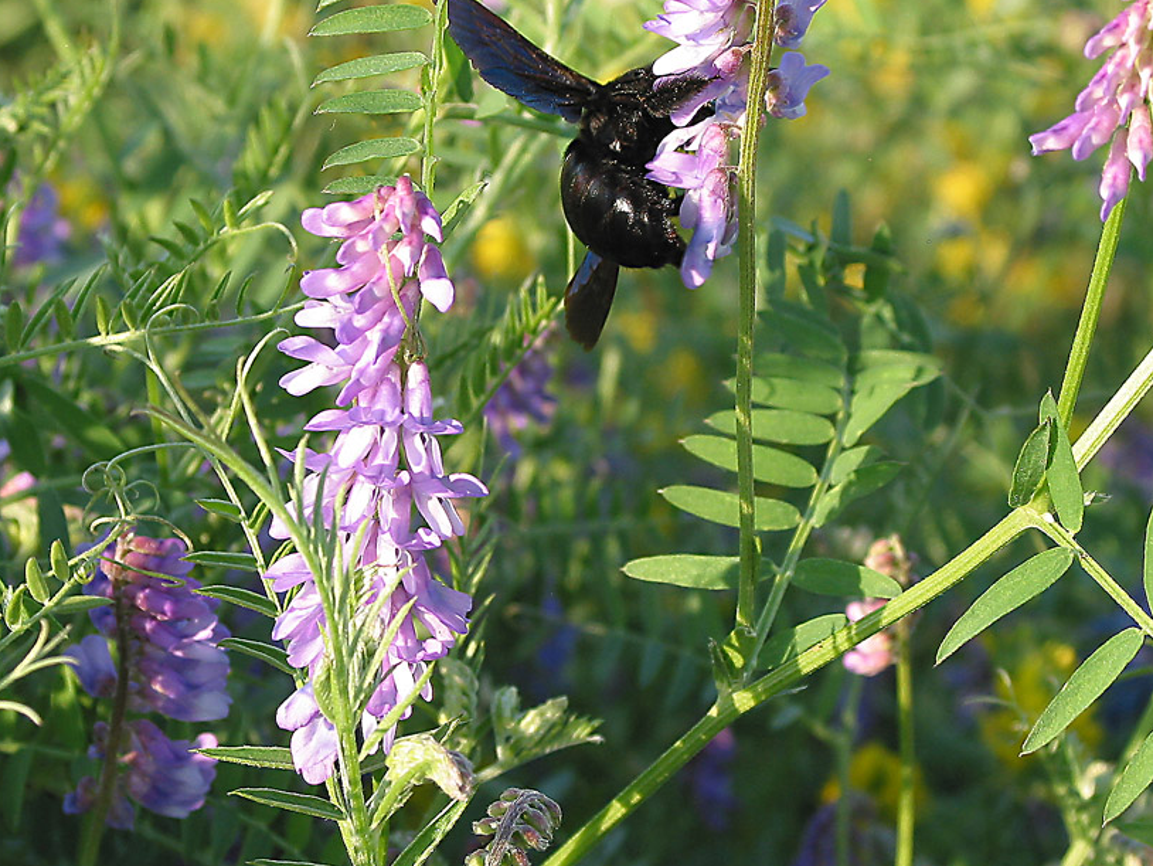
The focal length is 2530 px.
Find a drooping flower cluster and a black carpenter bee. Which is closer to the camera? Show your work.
Drooping flower cluster: pixel (371, 461), depth ≈ 25.2 cm
Black carpenter bee: pixel (594, 155), depth ≈ 27.9 cm
Compare the depths: 25.2 < 27.9
Answer: drooping flower cluster
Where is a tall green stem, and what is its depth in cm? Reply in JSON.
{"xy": [742, 238], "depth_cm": 26.8}
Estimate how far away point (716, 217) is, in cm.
27.0
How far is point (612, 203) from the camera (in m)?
0.277
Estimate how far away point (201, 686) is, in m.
0.299
